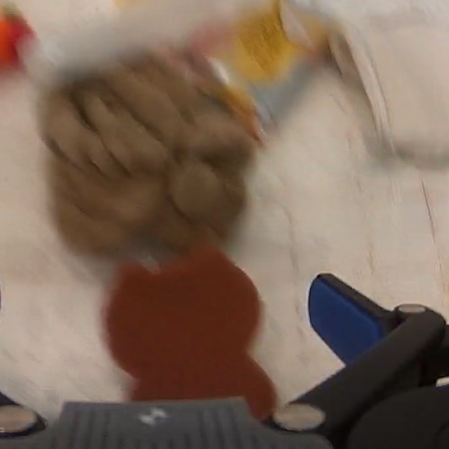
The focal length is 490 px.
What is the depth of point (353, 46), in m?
0.345
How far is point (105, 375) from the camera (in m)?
0.262
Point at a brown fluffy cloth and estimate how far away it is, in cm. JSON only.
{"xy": [149, 158], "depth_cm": 25.0}
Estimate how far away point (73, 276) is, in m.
0.291
